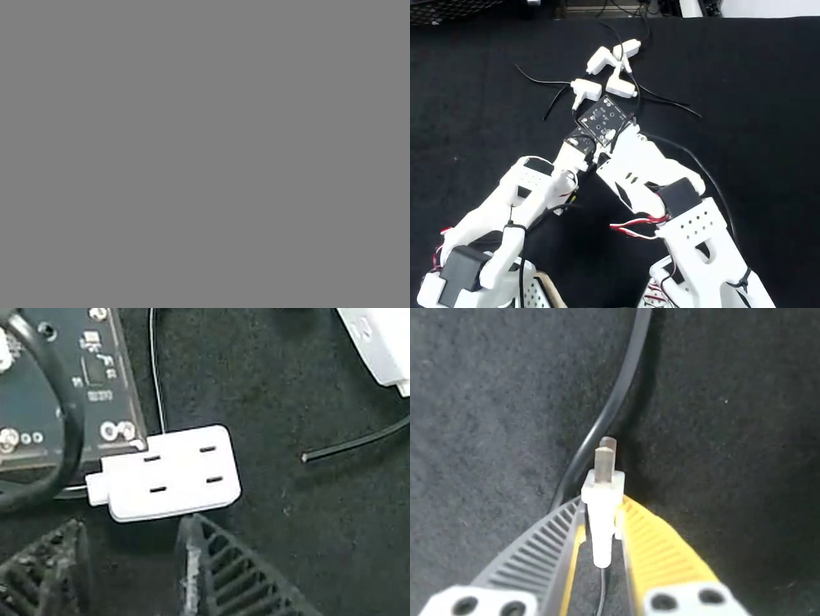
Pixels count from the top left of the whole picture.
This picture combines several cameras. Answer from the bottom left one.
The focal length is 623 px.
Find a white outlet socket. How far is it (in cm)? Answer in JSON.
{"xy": [165, 473], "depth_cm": 23.6}
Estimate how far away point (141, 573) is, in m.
0.248
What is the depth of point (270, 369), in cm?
28.1
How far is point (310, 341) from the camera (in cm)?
28.8
